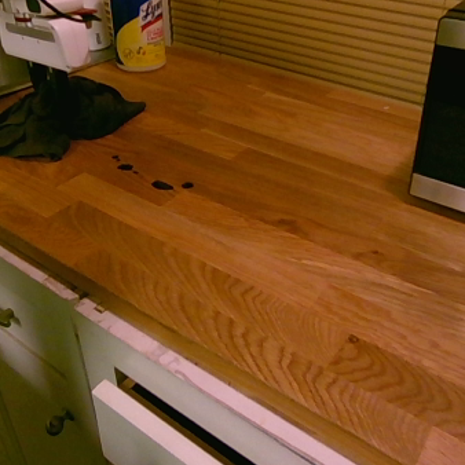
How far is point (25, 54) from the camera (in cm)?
83.4
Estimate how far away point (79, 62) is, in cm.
77.4
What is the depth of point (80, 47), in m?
0.770
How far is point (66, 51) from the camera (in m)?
0.757
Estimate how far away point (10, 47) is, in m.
0.861
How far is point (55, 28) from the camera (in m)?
0.741
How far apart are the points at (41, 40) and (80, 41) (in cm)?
6.4
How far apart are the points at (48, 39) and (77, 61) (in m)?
0.053
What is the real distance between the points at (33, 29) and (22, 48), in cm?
5.3
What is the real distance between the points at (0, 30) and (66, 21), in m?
0.181
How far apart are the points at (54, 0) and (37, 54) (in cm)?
10.2
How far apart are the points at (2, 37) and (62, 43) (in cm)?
18.6
